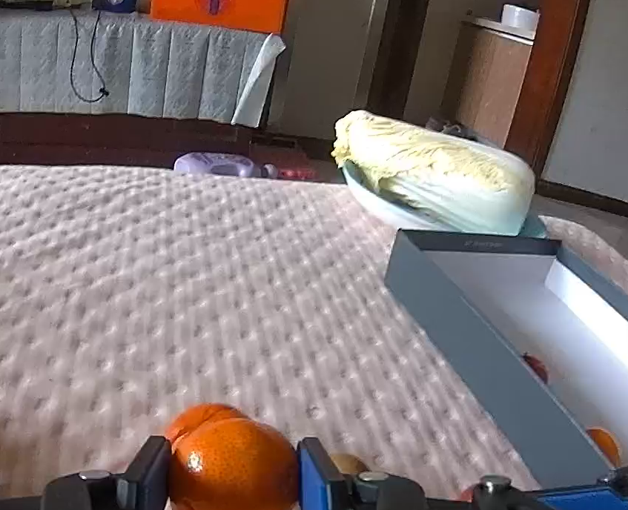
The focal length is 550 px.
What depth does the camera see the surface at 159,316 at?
29.9 cm
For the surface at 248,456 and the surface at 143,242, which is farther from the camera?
The surface at 143,242
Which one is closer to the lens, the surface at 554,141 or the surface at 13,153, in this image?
The surface at 13,153
